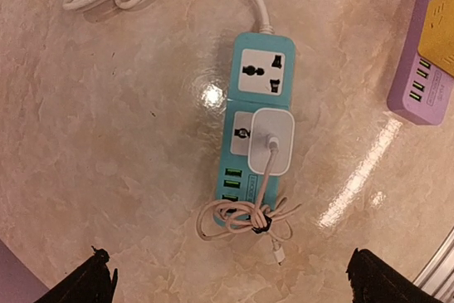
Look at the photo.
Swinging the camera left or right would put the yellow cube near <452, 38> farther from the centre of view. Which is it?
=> left
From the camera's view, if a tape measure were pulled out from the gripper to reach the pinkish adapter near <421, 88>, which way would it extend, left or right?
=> right
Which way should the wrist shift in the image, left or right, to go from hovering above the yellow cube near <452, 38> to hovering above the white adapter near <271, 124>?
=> left
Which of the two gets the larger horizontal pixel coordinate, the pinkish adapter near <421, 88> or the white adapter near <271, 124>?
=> the pinkish adapter
